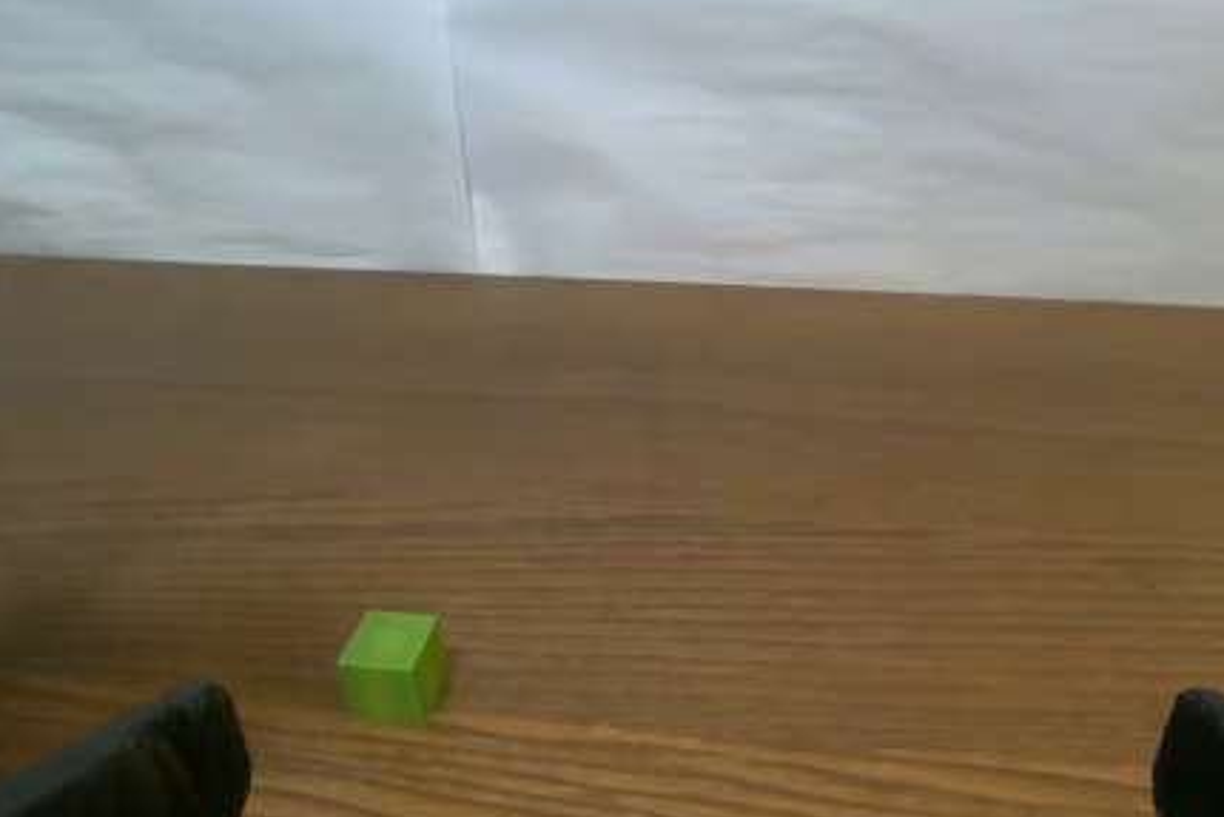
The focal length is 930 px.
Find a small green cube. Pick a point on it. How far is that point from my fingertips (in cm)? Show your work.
Where the fingertips would meet: at (704, 727), depth ≈ 9.8 cm
Small green cube: at (394, 659), depth ≈ 30.8 cm
Ahead = object depth - fingertip depth = 30.8 - 9.8 = 21.0 cm
Right of the fingertips ≈ -10.2 cm
Down from the fingertips ≈ 4.0 cm
Distance = √(ahead² + right² + down²) = √(21.0² + (-10.2)² + 4.0²) = 23.7 cm
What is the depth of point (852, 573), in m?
0.384
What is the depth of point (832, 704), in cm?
32.5
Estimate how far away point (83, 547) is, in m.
0.397
